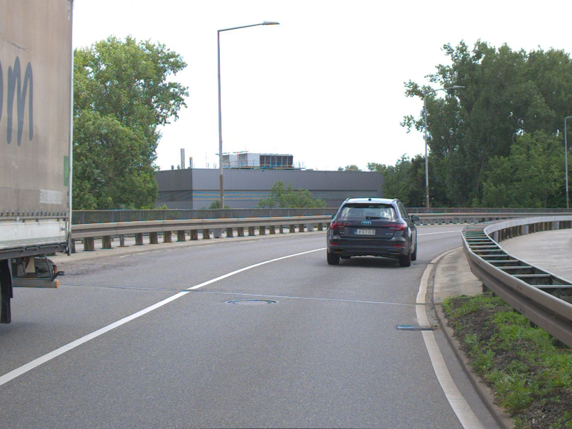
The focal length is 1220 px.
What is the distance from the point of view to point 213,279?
2179 centimetres

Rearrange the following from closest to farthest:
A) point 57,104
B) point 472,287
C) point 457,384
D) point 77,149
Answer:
point 457,384 < point 57,104 < point 77,149 < point 472,287

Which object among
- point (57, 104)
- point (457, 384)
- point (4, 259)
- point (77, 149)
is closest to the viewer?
point (457, 384)

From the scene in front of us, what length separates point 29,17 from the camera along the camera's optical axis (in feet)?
39.1

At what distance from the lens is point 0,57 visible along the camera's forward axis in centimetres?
1091

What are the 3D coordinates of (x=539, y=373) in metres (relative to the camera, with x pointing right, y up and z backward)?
(1.95, -1.21, -9.45)

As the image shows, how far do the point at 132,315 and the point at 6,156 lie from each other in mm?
5025

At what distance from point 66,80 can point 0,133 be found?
2560mm

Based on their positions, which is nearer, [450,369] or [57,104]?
[450,369]

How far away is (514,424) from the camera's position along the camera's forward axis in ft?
27.1

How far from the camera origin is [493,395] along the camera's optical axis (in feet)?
30.9

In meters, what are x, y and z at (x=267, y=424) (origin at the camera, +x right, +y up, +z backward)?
(-0.13, -1.44, -8.48)

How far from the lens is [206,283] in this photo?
2086cm

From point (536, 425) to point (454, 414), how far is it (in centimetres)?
95

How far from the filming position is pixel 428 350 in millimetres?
12351

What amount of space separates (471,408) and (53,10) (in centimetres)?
638

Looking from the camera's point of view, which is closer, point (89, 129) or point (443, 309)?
point (89, 129)

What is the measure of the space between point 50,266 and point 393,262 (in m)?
14.0

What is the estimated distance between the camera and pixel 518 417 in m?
8.28

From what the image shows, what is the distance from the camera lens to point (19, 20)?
11.6m

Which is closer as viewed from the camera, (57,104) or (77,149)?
(57,104)

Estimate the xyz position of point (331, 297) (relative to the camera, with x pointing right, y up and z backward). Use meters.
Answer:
(0.68, -1.23, -18.27)

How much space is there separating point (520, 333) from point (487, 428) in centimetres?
323
